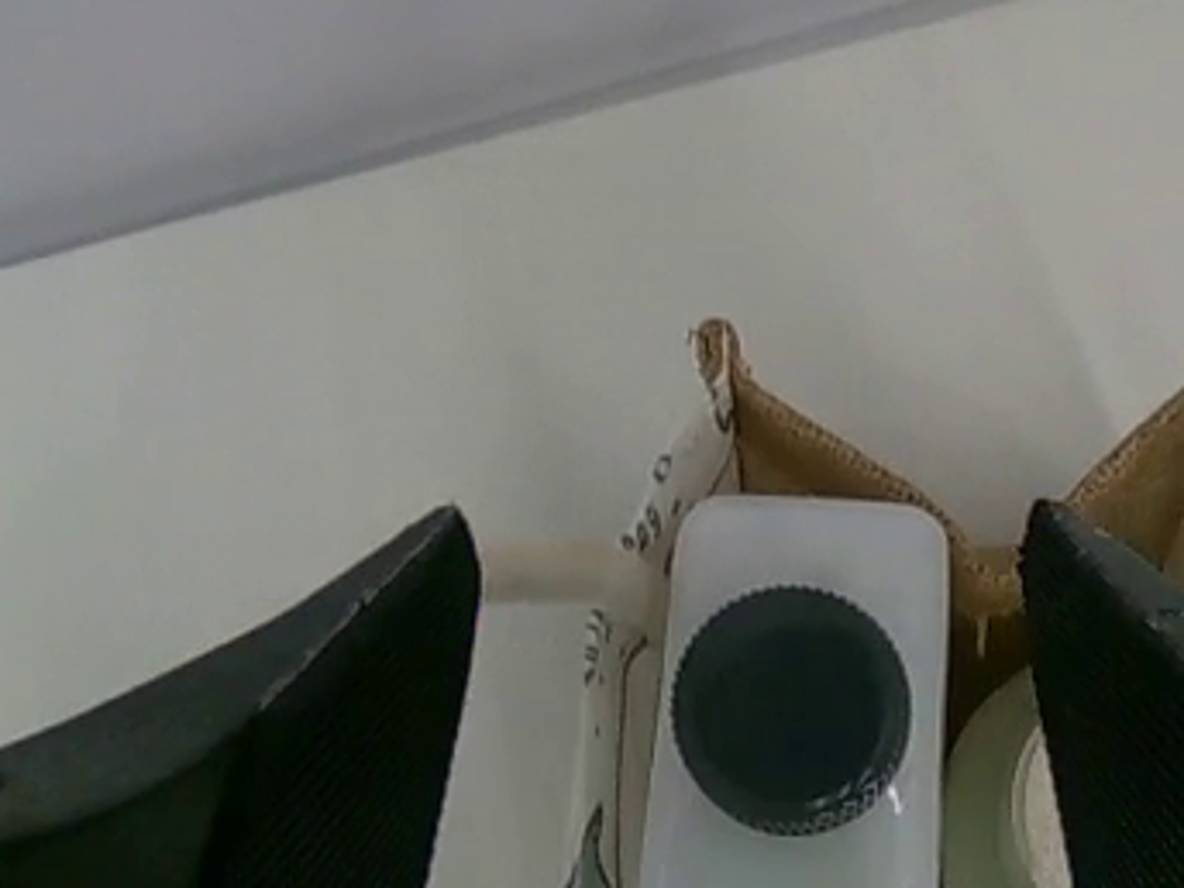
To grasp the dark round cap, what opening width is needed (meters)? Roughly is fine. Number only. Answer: 0.03
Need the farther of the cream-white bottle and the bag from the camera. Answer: bag
